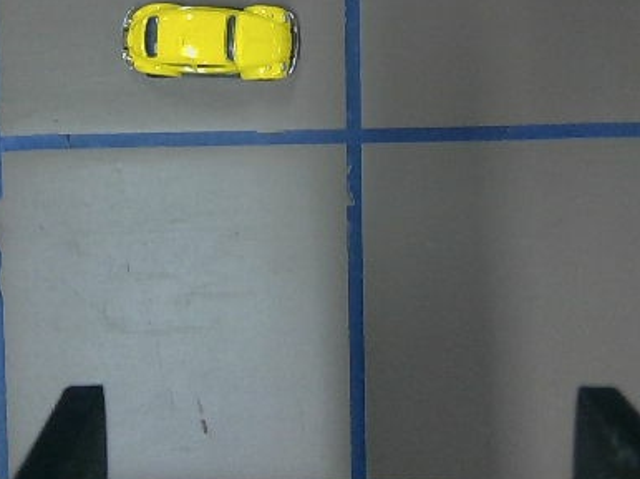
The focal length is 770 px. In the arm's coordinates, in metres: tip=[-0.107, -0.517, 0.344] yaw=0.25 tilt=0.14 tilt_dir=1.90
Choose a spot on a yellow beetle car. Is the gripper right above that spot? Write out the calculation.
Yellow beetle car: at (168, 38)
Spot straight below the gripper: (304, 226)
Gap right in the picture ≈ -0.082 m
Gap up in the picture ≈ 0.122 m
Picture right, in the arm's axes = (cos(yaw), sin(yaw)) = (cos(0.25), sin(0.25)) = (0.969, 0.247)
Picture up, in the arm's axes = (-sin(yaw), cos(yaw)) = (-0.247, 0.969)
Move = gap right × picture right + gap up × picture up = -0.082 × (0.969, 0.247) + 0.122 × (-0.247, 0.969) = (-0.110, 0.098) m
New position = tip + move = (-0.107, -0.517) + (-0.110, 0.098) = (-0.217, -0.419) m
Distance to move = √((-0.110)² + 0.098²) = 0.147 m
Lined up (within 0.02 m)? 0.147 ≥ 0.02, so no
